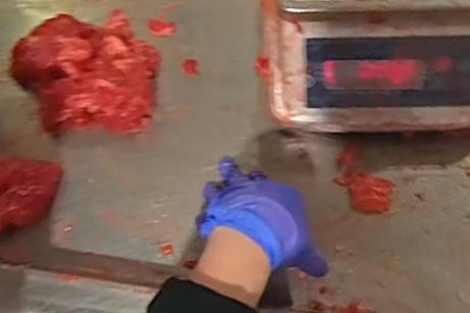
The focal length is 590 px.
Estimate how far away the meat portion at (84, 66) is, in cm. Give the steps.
Endpoints: (9, 70), (159, 70)
Physical span ≈ 15.5 cm
Span in the image = 159 − 9 = 150 px
Depth = focal length × physical span / span in the image = 590 × 15.5 / 150 = 61.0 cm
